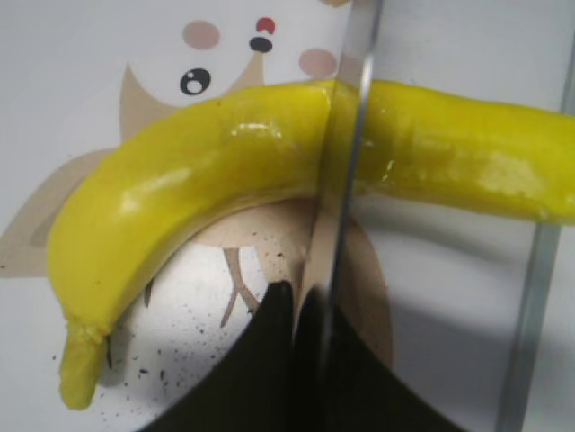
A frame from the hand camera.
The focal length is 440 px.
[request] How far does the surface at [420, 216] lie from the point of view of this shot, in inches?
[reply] 5.2 in
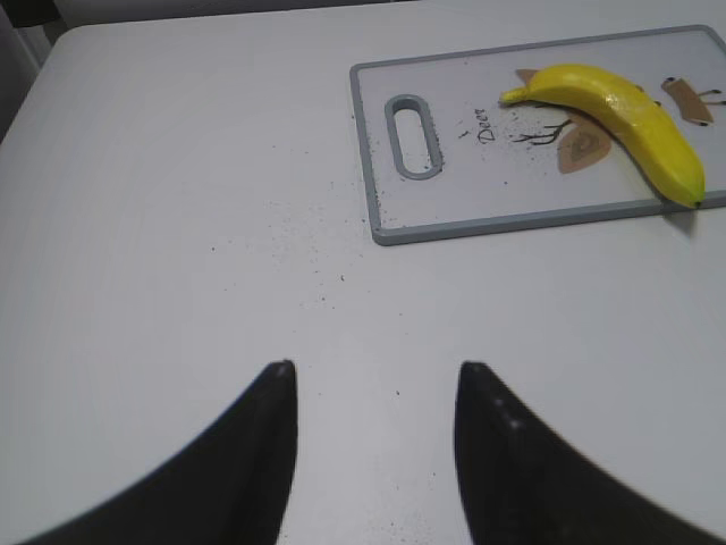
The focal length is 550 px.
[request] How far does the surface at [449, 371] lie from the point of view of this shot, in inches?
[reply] 14.2 in
